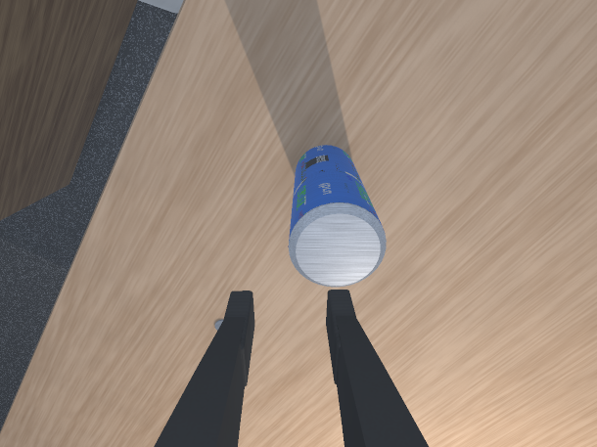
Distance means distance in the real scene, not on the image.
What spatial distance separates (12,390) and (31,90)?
64.47 inches

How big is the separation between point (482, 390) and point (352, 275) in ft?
1.22

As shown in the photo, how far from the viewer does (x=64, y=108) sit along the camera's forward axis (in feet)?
2.69

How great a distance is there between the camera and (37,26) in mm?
605

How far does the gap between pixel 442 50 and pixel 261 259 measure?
24.2cm

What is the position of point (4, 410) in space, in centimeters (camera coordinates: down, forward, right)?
(94.8, 165.1, -149.0)

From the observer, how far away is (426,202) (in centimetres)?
30.3

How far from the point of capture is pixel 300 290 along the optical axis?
1.157 feet

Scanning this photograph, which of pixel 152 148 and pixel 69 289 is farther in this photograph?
pixel 69 289

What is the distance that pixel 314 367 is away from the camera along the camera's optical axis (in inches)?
15.99

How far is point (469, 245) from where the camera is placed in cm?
32.3

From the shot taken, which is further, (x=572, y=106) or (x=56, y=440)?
(x=56, y=440)

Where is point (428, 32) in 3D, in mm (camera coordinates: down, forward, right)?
(-142, 241, 97)

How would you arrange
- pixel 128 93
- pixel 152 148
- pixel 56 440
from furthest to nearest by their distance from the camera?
pixel 128 93 → pixel 56 440 → pixel 152 148

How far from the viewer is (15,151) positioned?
2.439 feet

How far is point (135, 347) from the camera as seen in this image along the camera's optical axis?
1.302 feet

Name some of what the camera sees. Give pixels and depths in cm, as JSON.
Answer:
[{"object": "can", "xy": [333, 221], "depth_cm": 16.4}]

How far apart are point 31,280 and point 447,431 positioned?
1.50 m
